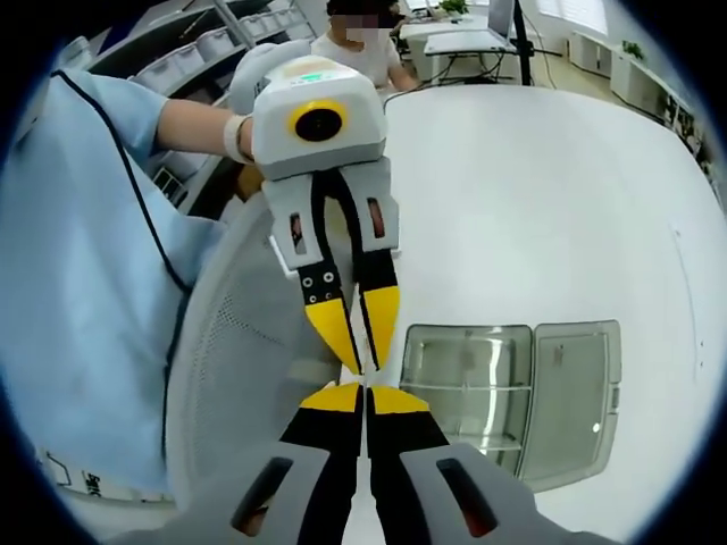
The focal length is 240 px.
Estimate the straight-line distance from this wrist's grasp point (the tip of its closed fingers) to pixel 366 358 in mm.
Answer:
138

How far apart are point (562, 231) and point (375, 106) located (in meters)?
0.282

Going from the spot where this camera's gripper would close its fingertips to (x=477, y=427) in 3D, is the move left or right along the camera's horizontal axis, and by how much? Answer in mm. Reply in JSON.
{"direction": "right", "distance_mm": 107}

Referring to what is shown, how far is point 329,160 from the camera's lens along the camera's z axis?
127 mm

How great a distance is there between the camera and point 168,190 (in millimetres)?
1065

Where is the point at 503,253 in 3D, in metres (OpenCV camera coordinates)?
(0.164, -0.028, 0.249)

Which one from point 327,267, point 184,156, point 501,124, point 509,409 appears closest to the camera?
point 327,267

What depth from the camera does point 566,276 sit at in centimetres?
20.7

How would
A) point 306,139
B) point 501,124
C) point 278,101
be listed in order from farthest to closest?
point 501,124 > point 306,139 > point 278,101

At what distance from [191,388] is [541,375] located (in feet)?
1.099

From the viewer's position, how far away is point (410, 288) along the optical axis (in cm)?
27.6

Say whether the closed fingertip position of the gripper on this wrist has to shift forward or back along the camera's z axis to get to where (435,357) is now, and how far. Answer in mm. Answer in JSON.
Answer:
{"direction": "forward", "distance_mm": 106}

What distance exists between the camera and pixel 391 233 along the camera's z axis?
0.451ft

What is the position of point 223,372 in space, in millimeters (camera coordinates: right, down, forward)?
(-153, 103, 213)

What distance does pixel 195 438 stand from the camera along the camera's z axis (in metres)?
0.158

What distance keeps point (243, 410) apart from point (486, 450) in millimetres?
268

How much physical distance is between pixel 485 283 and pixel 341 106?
0.230 metres

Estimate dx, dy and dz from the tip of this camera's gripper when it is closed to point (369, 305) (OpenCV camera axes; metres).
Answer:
(-0.001, -0.046, 0.005)

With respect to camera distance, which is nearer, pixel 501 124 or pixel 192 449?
pixel 192 449

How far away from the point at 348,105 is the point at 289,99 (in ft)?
0.088

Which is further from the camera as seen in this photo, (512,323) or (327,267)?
(512,323)

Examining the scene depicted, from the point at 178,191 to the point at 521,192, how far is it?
5.307 feet

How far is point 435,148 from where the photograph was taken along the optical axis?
36.5 cm

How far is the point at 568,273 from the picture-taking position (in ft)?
0.679

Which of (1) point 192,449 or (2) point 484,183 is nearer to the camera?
(1) point 192,449

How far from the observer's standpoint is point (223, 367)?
0.215m

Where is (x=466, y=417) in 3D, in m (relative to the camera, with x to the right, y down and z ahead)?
(0.100, 0.137, 0.193)
